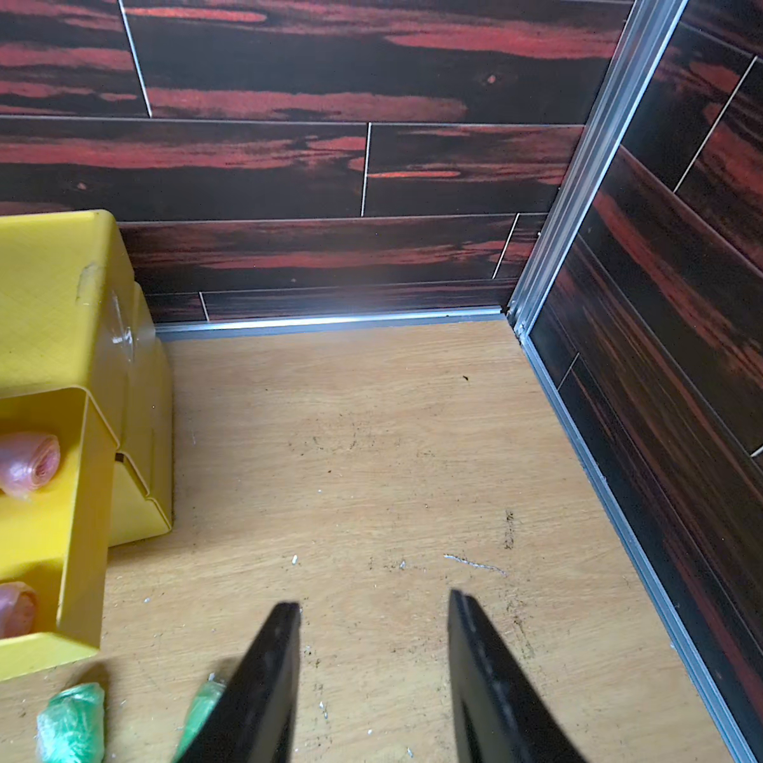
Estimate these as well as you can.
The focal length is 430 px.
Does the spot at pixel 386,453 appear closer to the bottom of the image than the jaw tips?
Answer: no
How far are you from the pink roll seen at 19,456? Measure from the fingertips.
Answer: about 29.2 cm
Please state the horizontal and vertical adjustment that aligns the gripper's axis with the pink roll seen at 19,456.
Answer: 22.8 cm left, 8.0 cm down
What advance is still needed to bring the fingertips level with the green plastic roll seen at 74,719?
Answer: about 11.4 cm
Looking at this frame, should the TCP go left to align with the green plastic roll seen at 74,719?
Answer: yes
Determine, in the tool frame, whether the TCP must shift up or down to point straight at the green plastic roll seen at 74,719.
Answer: down
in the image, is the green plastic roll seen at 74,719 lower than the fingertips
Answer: yes
